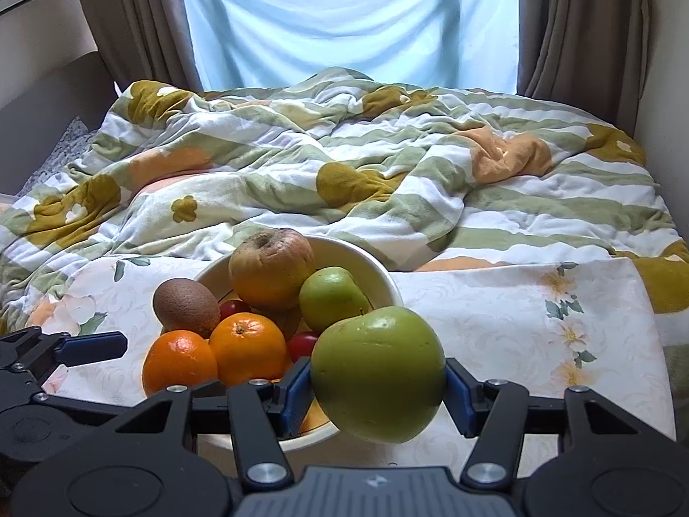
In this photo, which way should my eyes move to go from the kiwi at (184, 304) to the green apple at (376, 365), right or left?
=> Right.
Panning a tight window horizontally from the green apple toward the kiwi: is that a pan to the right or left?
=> Left.
